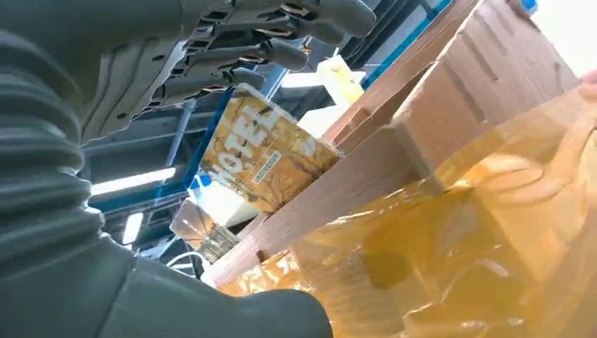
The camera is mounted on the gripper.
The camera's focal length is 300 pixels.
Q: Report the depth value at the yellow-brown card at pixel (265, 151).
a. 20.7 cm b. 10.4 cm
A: b
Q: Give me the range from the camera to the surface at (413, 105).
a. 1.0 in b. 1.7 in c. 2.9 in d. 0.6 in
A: c
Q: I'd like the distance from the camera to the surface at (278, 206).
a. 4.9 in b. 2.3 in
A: a
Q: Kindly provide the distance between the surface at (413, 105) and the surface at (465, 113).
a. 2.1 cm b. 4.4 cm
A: a
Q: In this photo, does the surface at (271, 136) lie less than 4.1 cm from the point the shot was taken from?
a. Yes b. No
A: b
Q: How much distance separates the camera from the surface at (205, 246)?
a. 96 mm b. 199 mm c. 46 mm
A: b
